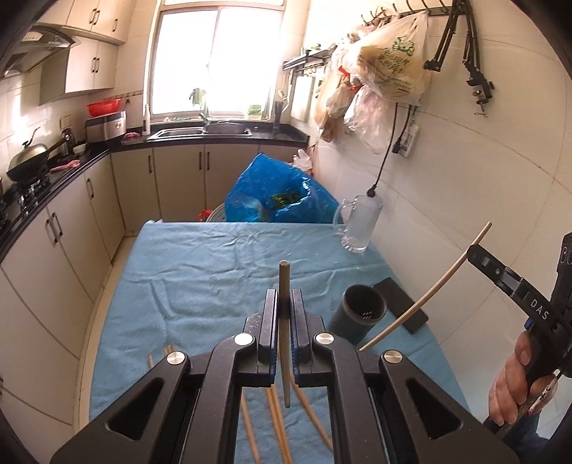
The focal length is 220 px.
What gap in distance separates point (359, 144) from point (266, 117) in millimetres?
1234

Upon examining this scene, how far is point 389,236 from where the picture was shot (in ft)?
2.373

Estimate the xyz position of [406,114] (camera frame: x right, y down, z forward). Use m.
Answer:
(0.407, -0.416, 0.559)

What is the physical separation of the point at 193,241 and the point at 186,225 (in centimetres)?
7.9

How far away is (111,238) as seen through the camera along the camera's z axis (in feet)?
4.015

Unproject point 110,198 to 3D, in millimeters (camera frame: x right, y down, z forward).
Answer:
(-1238, -287, 1189)

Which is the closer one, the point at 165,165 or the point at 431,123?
the point at 431,123

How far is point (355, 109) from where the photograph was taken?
24.92 inches

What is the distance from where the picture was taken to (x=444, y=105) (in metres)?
0.410

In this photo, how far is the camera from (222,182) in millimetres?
1473

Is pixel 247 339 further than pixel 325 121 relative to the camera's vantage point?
No

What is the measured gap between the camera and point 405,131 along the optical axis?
0.578m

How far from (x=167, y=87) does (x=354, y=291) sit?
7.025 feet

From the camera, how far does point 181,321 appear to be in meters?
0.355

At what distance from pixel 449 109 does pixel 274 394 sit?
0.775 metres

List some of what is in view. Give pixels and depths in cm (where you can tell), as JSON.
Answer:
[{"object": "blue-clothed table", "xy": [200, 271], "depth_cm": 46.4}, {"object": "window", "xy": [218, 61]}]

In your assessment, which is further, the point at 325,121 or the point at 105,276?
the point at 105,276

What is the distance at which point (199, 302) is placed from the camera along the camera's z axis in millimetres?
400
